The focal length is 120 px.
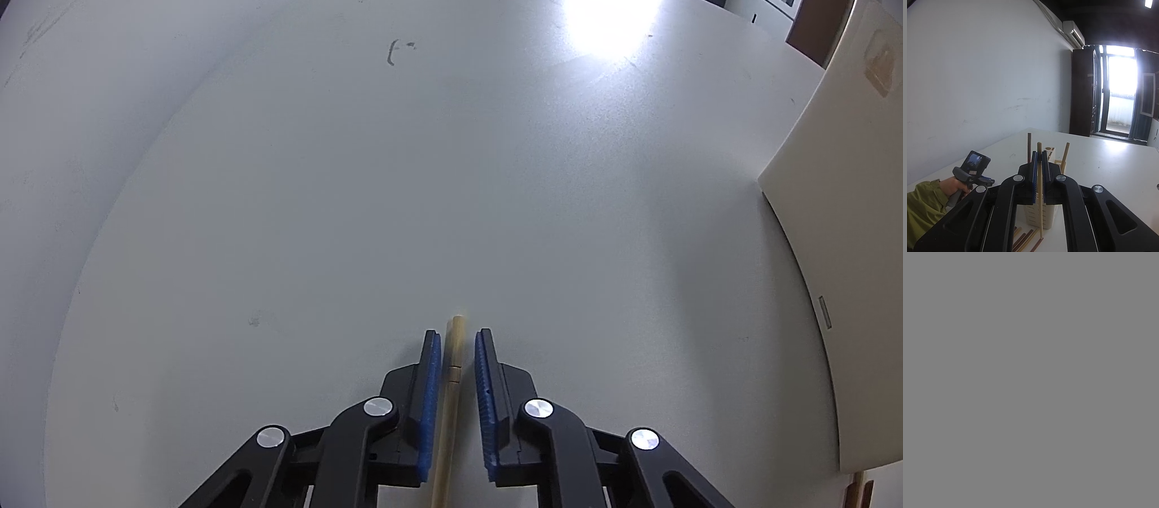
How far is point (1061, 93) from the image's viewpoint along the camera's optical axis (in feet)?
5.62

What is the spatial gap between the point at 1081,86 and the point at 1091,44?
4.258 feet

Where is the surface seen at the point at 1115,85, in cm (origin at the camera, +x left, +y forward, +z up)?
(-193.4, 223.0, 97.6)

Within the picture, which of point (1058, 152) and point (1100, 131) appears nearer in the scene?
point (1058, 152)

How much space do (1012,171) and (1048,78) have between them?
118.8 centimetres

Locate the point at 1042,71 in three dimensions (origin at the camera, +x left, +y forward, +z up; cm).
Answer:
(-9.7, 124.0, 61.1)

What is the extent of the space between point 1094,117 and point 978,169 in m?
2.42

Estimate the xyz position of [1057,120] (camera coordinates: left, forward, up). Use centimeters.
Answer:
(-35.8, 173.7, 7.9)

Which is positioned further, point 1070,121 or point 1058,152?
point 1070,121

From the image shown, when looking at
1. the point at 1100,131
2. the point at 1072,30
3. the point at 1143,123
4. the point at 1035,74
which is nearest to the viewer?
the point at 1035,74

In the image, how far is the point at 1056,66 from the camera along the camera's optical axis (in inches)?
57.81

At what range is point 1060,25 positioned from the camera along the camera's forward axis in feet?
4.43

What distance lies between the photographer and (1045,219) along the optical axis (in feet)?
0.73

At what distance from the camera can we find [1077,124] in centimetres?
212.1

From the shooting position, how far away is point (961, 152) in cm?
66.2

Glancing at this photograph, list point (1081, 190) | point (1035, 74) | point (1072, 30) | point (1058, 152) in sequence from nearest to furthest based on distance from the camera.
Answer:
point (1081, 190) < point (1058, 152) < point (1035, 74) < point (1072, 30)

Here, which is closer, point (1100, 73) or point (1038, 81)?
point (1038, 81)

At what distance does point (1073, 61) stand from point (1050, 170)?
2.23 meters

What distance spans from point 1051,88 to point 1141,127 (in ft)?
7.44

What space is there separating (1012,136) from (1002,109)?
216mm

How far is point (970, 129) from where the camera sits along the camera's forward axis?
27.59 inches

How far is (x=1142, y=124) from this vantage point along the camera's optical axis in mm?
1803

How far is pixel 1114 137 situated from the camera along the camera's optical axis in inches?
90.35
